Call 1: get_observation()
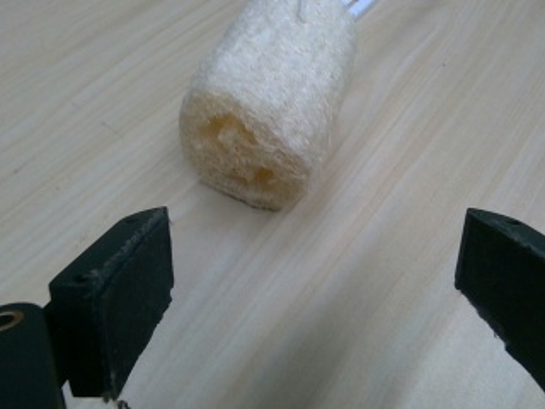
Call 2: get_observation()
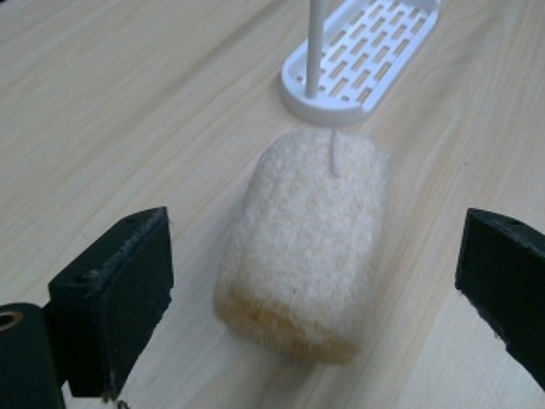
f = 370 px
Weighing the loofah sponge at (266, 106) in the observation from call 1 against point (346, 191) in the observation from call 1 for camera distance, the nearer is the loofah sponge at (266, 106) in the observation from call 1.
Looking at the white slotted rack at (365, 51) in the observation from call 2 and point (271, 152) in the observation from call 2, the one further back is the white slotted rack at (365, 51) in the observation from call 2.
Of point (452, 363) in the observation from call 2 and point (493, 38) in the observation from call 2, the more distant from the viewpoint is point (493, 38) in the observation from call 2.
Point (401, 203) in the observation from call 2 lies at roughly 20.5 cm from the camera.
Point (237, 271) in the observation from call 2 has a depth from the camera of 12.6 cm.
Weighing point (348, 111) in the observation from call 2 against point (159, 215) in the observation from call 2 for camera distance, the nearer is point (159, 215) in the observation from call 2.
